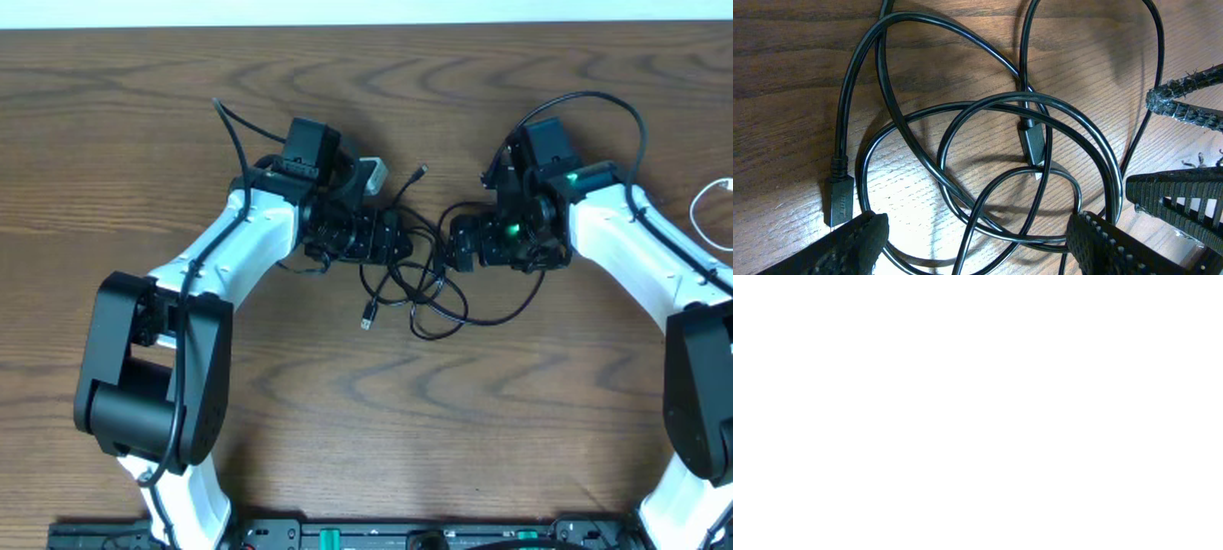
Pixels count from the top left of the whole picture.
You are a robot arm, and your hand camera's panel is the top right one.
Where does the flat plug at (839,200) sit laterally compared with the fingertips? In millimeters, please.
61 millimeters left
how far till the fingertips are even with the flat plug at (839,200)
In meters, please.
0.015 meters
